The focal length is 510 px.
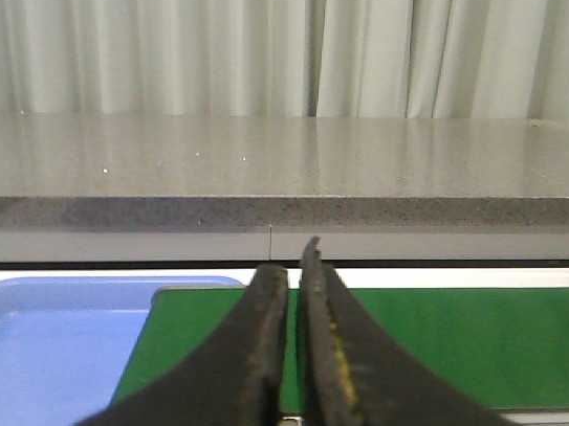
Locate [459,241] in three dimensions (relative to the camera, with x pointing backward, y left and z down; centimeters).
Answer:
(-63.6, -21.7, 3.5)

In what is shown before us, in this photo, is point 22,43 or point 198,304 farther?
point 22,43

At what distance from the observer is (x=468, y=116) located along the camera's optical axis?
1253mm

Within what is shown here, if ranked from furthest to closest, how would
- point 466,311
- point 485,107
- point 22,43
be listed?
1. point 485,107
2. point 22,43
3. point 466,311

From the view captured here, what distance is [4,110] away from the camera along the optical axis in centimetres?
115.5

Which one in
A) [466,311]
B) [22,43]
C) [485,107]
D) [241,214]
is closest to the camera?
[466,311]

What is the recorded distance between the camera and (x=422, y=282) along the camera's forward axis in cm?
61.0

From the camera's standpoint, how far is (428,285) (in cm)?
60.2

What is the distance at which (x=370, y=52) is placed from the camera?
1.173 meters

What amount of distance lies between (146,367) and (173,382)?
298mm

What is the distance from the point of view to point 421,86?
1.198m

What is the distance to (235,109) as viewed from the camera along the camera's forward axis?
1.203 m

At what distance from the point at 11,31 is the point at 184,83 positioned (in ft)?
1.240

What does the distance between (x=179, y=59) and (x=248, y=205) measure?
0.670 metres

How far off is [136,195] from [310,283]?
0.526 m

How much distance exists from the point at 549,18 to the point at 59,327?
1198 mm

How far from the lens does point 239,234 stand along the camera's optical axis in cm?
62.8

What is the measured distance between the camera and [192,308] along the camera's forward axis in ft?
1.366

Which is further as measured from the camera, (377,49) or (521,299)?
(377,49)

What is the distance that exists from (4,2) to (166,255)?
822 mm

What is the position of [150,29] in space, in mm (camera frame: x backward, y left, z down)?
(-1154, 304, -416)

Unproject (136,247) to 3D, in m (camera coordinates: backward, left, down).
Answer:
(-0.629, 0.178, 0.041)
